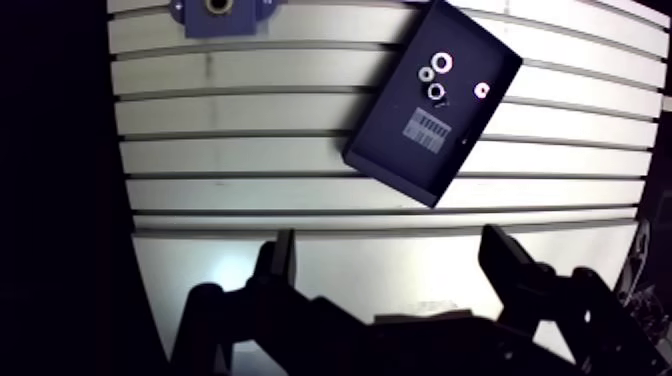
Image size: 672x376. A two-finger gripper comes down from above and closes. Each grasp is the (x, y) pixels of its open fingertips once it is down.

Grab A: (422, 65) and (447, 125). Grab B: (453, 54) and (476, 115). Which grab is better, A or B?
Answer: A

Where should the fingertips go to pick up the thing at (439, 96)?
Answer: [[405, 83], [467, 106]]

